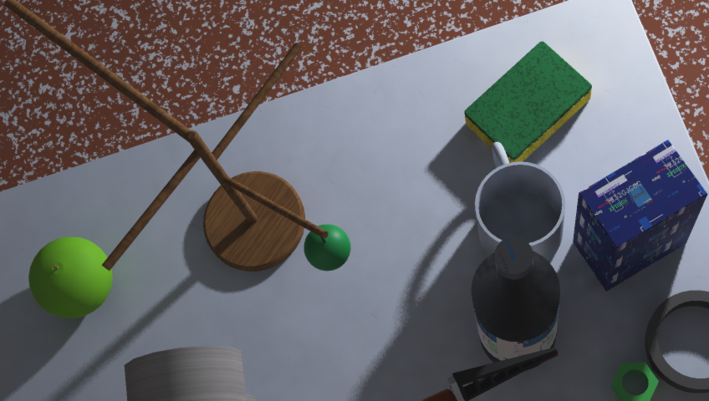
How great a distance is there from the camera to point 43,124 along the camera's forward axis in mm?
2404

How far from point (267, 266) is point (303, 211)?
69mm

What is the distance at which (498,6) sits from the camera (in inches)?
92.60

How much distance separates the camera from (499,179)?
123.7 centimetres

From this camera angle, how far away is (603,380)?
122.6 cm

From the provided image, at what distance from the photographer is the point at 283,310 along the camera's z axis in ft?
4.236

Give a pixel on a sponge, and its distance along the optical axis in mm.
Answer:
(528,103), 1287 mm

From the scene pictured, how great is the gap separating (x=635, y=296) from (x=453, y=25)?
1188 mm

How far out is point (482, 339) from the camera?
46.97 inches

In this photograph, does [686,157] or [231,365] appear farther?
[686,157]

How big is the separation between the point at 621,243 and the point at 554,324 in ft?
0.313

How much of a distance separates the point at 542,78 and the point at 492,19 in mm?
1075

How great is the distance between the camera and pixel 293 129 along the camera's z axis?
135.0cm

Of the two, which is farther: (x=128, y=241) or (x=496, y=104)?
(x=496, y=104)

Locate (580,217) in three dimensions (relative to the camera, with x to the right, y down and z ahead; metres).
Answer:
(0.211, 0.016, 1.169)

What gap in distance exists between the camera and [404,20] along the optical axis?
2.369 m

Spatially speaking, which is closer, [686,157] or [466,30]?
[686,157]

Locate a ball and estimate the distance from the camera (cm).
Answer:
(328, 250), 112.0 cm

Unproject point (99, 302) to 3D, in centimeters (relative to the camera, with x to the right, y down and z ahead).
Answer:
(-26.0, 10.5, 128.1)
